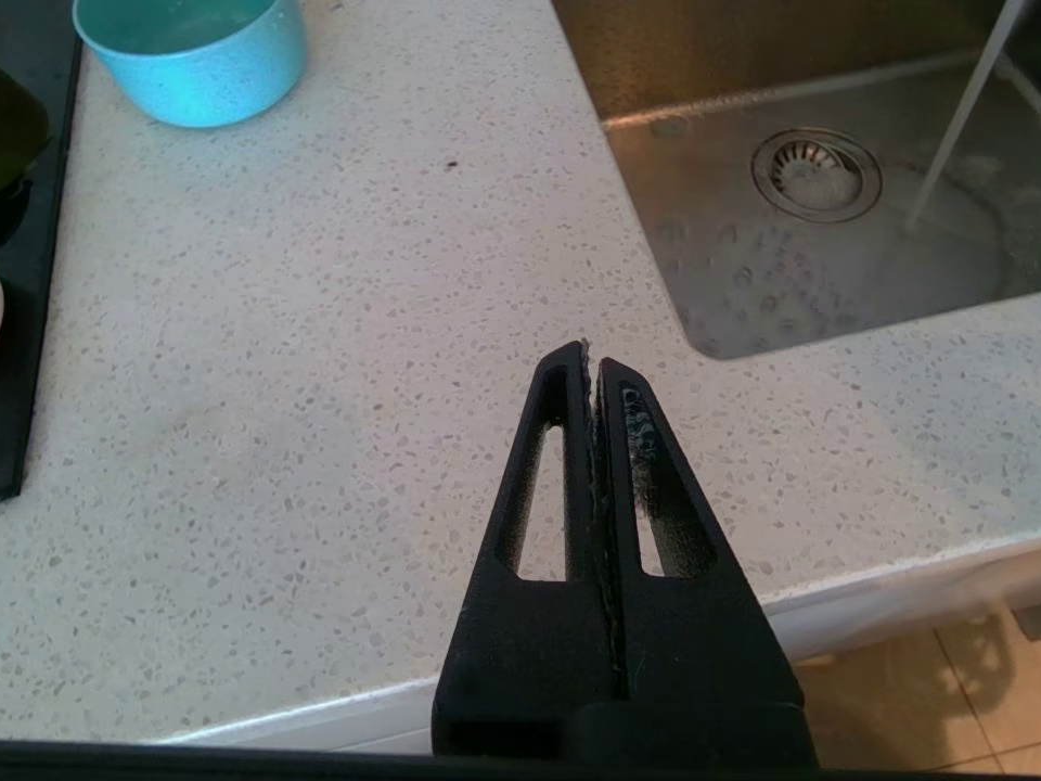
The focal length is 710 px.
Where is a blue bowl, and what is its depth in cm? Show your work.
Position in the image: (204, 58)
Edge pixels: (104, 63), (305, 63)
Size in the image = 305 − 104 = 201 px
Real size ≈ 9.9 cm
Depth = focal length × real size ÷ size in the image = 710 × 9.9 ÷ 201 = 35.0 cm
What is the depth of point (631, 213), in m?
0.35
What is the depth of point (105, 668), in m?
0.26
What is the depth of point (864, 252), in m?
0.63
